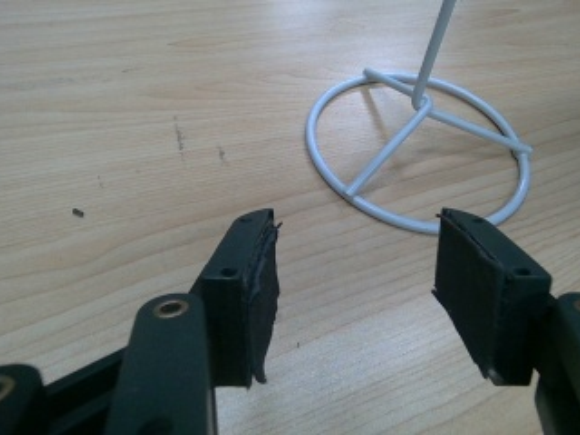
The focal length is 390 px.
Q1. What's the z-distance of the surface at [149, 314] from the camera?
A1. 7 centimeters

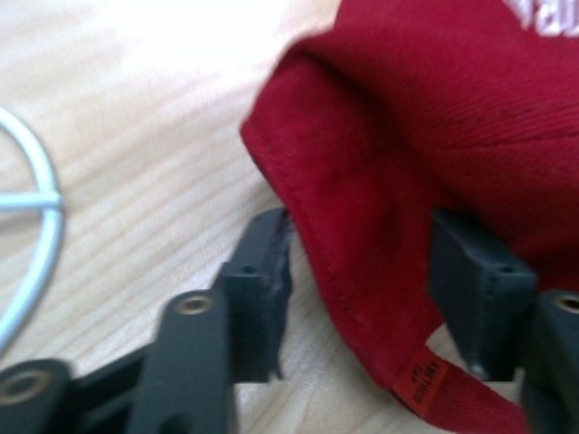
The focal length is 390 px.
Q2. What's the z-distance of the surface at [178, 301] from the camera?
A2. 7 centimeters

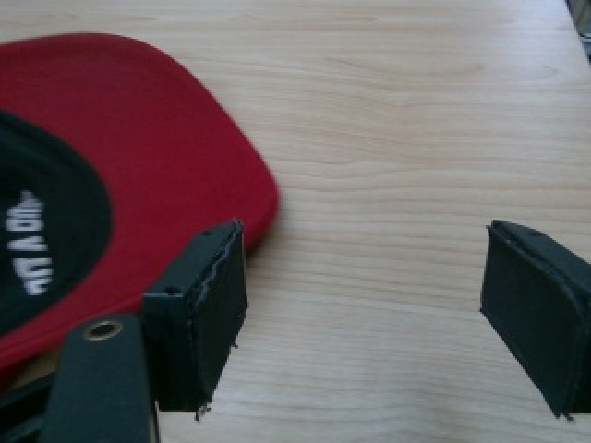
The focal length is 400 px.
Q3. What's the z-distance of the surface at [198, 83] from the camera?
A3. 24 centimeters

